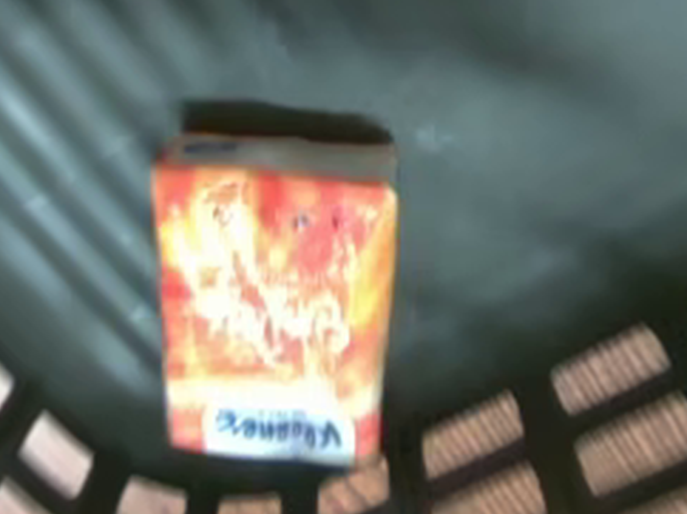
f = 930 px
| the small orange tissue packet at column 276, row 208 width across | 49 mm. |
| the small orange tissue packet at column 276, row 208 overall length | 75 mm. |
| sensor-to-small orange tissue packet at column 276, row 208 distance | 188 mm. |
